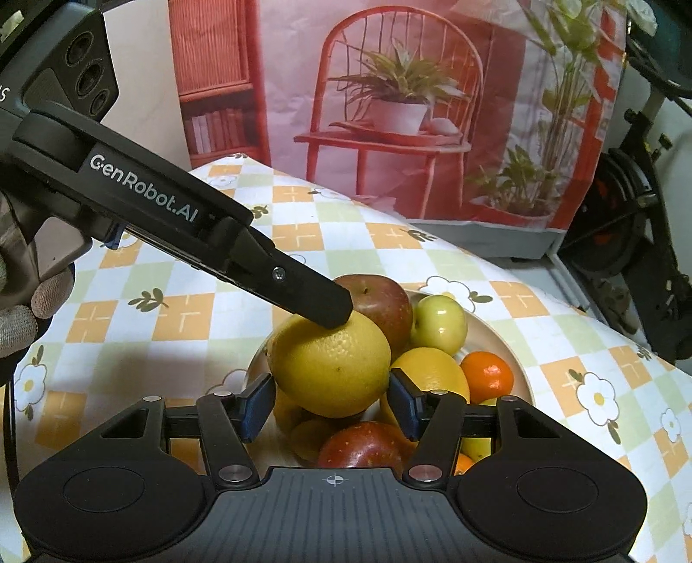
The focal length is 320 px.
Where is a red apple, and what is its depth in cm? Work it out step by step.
Position in the image: (378, 298)
Endpoints: (359, 274), (409, 337)
Size in pixels = √((409 − 359)² + (337 − 274)²) = 80 px
Physical size ≈ 5.5 cm
Depth = focal length × physical size / size in pixels = 320 × 5.5 / 80 = 22.0 cm
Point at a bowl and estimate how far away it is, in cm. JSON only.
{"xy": [270, 450], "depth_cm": 18.2}
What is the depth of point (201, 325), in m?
0.266
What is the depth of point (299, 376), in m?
0.126
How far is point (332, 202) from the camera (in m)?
0.416
